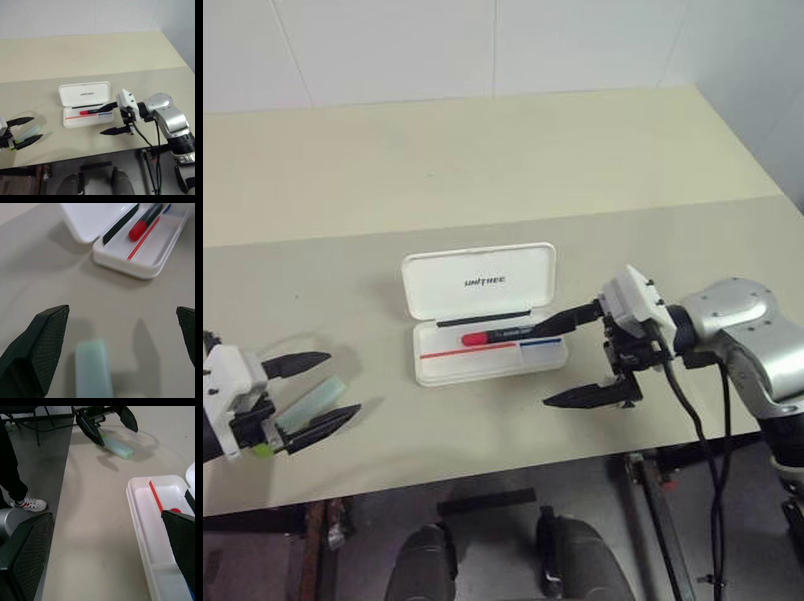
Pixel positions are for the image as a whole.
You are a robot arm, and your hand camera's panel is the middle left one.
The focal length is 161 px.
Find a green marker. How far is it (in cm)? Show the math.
Location: (92, 370)
Edges: (74, 369), (109, 368)
Apparent size = √((109 − 74)² + (369 − 368)²) = 35 px
Real size ≈ 2.5 cm
Depth = focal length × real size / apparent size = 161 × 2.5 / 35 = 11.5 cm
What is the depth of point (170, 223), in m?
0.258
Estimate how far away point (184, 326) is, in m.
0.094
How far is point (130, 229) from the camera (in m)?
0.242
